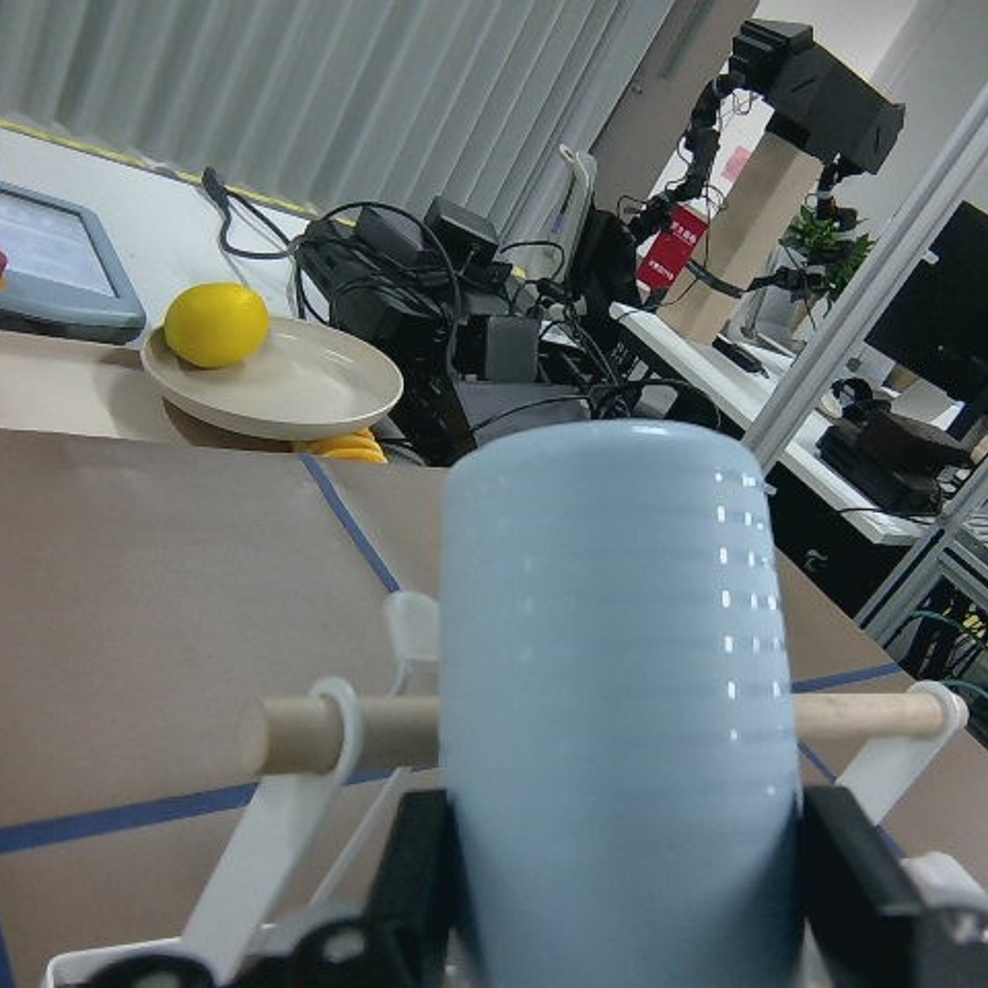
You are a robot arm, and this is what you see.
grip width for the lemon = 7.6cm
